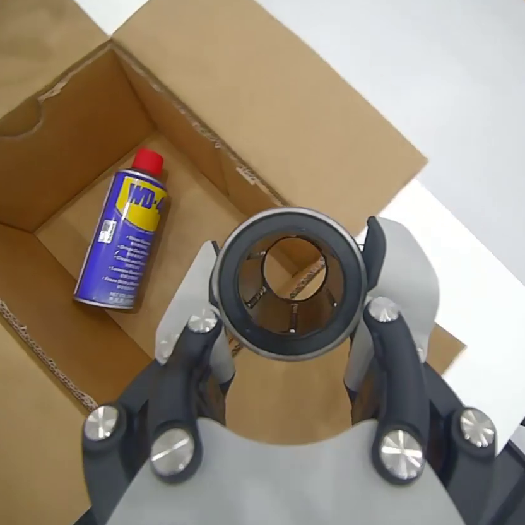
The box located at (x=24, y=105) is placed, relative to the hollow metal cylinder located at (x=277, y=320), to the left in this shot.
The horizontal direction the can located at (x=117, y=256) must move in the image to reach the box located at (x=24, y=105) is left.
the on-screen vertical direction for getting the box located at (x=24, y=105) to the can located at (x=117, y=256) is down
